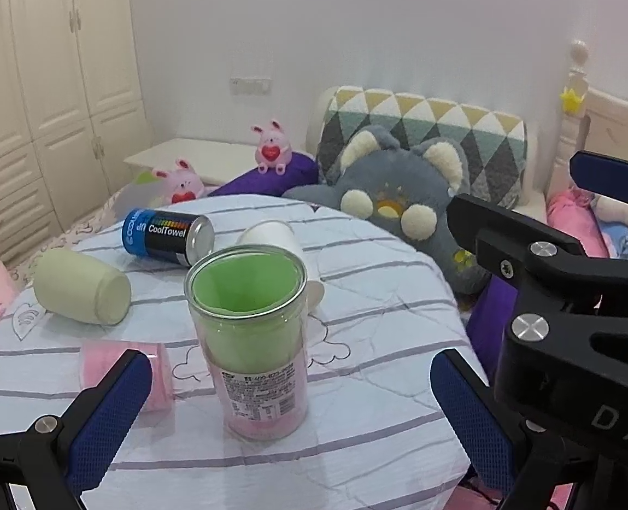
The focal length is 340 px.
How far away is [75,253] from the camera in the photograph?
0.31 m

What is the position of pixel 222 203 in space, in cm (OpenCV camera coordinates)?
(-14.6, -8.3, 52.1)

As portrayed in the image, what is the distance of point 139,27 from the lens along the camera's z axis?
145.1 cm

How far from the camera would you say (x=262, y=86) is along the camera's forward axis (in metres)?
1.32

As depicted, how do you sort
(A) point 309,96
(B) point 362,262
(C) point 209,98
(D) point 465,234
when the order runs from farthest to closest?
(C) point 209,98 > (A) point 309,96 > (B) point 362,262 > (D) point 465,234

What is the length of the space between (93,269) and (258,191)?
2.119 ft

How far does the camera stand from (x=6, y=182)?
1176 millimetres

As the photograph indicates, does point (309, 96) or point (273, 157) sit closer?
point (273, 157)

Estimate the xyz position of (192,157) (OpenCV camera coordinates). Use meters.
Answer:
(-0.569, -0.464, 1.470)

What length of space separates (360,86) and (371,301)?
1011mm

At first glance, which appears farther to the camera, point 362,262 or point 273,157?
point 273,157

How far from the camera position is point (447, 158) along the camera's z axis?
0.82 metres

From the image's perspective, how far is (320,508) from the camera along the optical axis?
17.2 centimetres

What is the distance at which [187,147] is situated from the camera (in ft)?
5.28

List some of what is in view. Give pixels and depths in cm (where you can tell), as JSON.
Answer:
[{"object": "pink cup", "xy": [158, 376]}, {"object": "pale green cup", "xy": [83, 285], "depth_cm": 28.0}, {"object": "round striped table", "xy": [240, 485], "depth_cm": 18.7}, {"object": "blue CoolTowel can", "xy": [169, 238], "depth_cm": 36.4}]

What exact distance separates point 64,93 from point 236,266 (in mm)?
1934

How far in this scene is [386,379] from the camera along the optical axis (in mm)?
263

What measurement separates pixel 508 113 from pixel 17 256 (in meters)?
2.34
